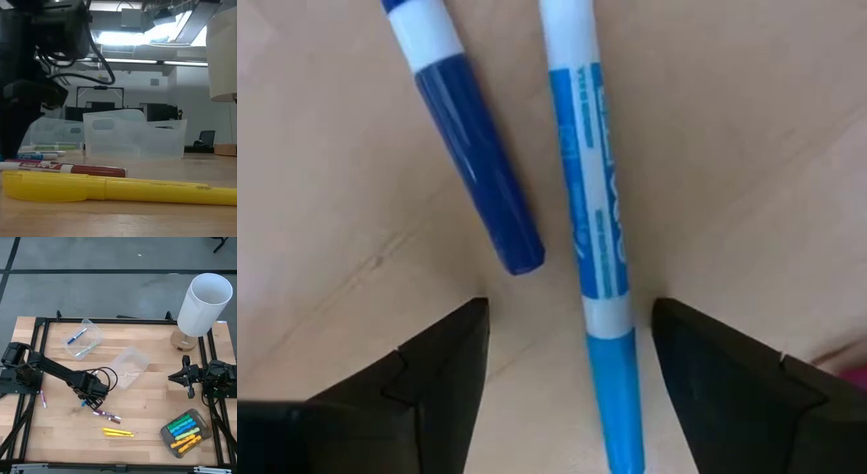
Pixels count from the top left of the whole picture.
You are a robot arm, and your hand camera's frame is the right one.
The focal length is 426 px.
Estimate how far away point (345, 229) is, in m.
0.104
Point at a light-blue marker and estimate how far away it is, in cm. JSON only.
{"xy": [592, 198], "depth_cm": 8.8}
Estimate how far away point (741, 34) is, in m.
0.085
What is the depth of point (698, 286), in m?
0.105
